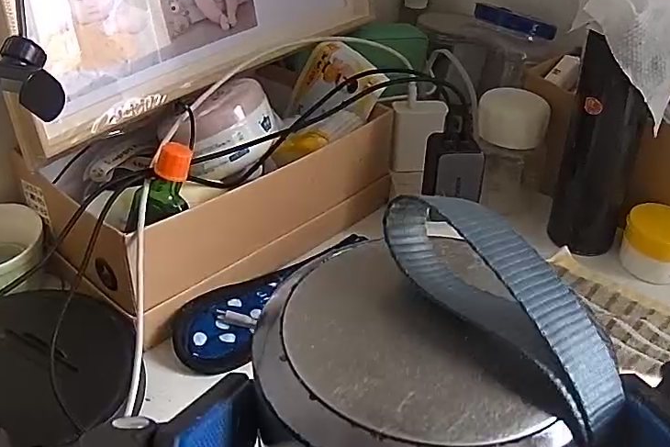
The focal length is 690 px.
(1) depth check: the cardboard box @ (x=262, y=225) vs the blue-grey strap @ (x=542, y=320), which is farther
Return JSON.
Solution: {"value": "cardboard box"}
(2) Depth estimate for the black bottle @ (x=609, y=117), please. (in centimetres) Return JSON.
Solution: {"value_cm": 53.2}
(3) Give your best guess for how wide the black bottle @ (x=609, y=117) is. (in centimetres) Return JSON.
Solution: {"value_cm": 5.9}
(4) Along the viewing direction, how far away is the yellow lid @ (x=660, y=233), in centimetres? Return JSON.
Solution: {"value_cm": 56.8}
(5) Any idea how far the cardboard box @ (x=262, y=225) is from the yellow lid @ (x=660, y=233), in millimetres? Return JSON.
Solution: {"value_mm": 328}
